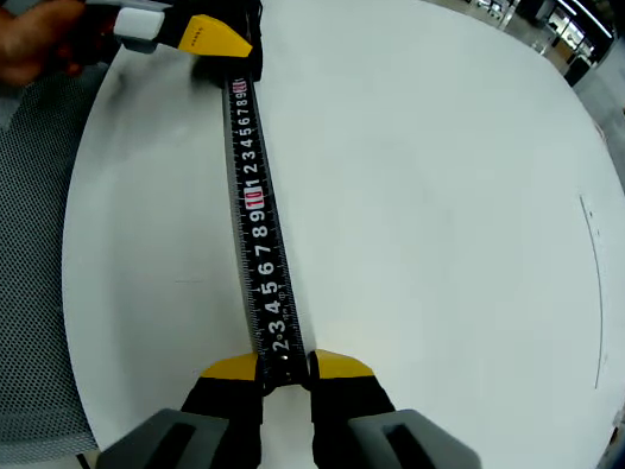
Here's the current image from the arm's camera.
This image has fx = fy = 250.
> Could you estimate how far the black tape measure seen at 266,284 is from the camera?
0.119 m
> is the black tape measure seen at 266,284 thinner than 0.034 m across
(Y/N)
Y
